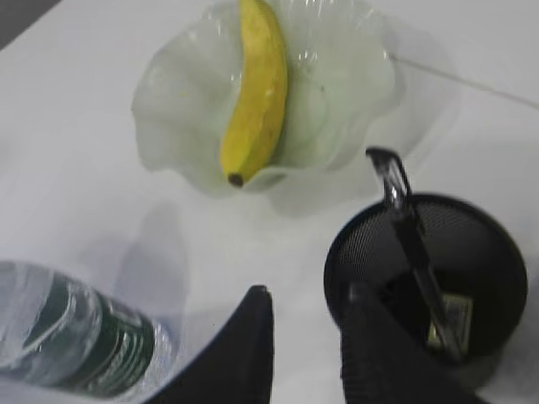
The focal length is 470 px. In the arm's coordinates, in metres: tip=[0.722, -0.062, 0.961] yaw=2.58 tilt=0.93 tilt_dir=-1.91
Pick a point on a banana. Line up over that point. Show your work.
Banana: pixel (256, 123)
Going straight down, the gripper lands at: (388, 378)
Gap right in the image ≈ -0.079 m
Gap up in the image ≈ 0.183 m
Image right, in the arm's axes = (cos(yaw), sin(yaw)) = (cos(2.58), sin(2.58)) = (-0.846, 0.533)
Image up, in the arm's axes = (-sin(yaw), cos(yaw)) = (-0.533, -0.846)
Move = gap right × image right + gap up × image up = -0.079 × (-0.846, 0.533) + 0.183 × (-0.533, -0.846) = (-0.031, -0.197) m
Goal = tip + move = (0.722, -0.062) + (-0.031, -0.197) = (0.691, -0.259) m
Length of the move = √((-0.031)² + (-0.197)²) = 0.199 m
Lined up already (within 0.02 m)? 0.199 ≥ 0.02, so no
